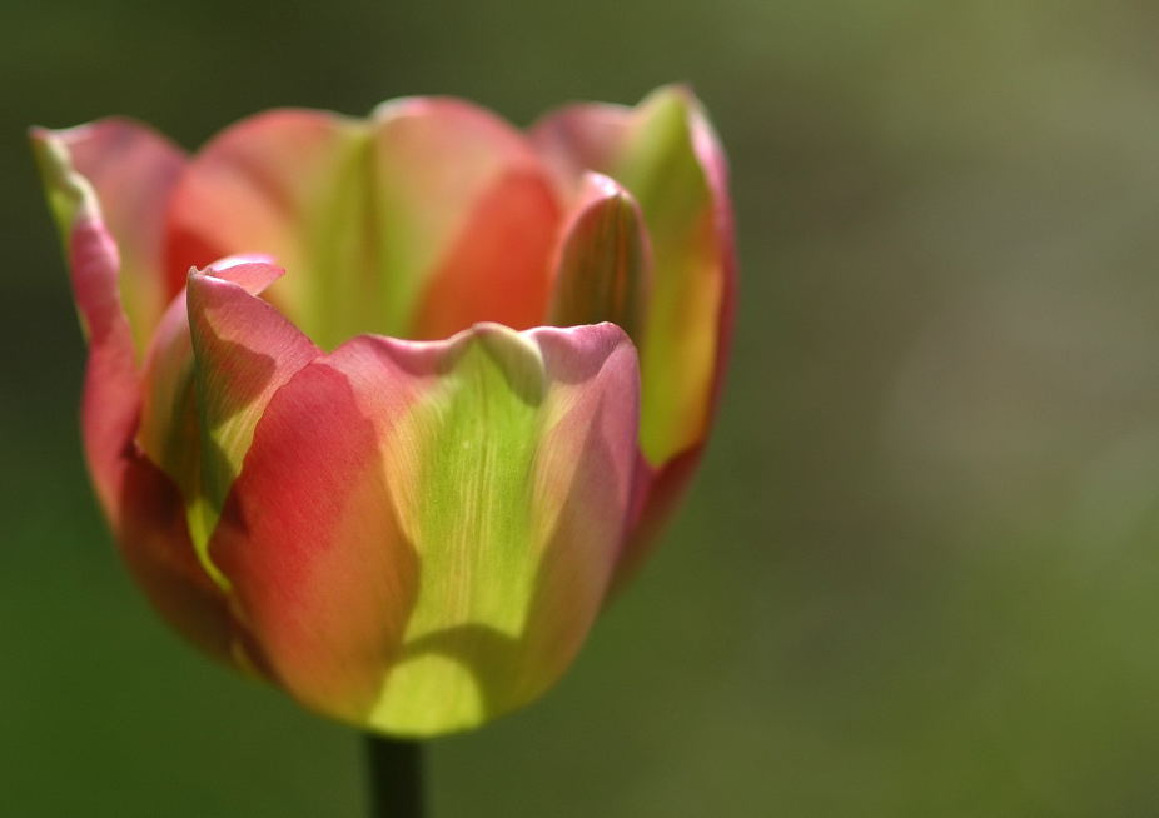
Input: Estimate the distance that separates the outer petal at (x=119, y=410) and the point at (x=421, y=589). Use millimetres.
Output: Looks like 32 mm.
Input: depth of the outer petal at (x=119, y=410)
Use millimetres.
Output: Looks like 243 mm.
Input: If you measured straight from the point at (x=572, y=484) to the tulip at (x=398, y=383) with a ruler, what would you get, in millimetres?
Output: Estimated: 18 mm.
